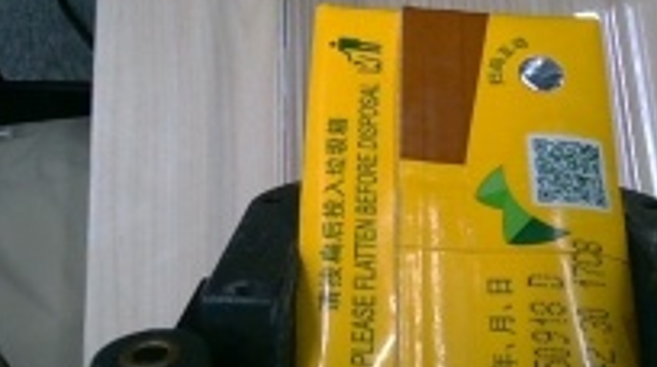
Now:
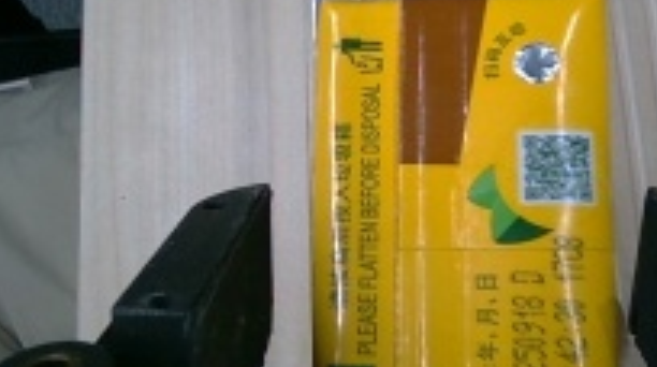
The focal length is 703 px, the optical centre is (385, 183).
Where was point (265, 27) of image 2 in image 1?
[233, 114]
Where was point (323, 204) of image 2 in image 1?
moved
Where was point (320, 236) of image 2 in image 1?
moved
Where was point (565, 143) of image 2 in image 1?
moved
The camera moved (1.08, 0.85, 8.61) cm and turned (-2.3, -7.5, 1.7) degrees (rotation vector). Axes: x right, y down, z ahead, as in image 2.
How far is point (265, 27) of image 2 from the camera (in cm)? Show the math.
Match in image 1: (233, 114)
Lens distortion: small
Corrected for the turn = (233, 114) rotated by (2.3, 7.5, -1.7) degrees = (324, 90)
Parallax in y = 90 - 27 = 63 px
Pixels from centre = 90 - 183 = -93 px
Depth = (focal length * move down - pixels from centre * move ahead) / parallax = (703 * 0.85 - (-93) * 8.61) / 63 = (597.55 - (-800.73)) / 63 = 1398.28 / 63 = 22.2 cm
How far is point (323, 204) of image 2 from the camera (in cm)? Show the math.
Match in image 1: it moved, so can't triangulate
Depth by eye: about 9.2 cm
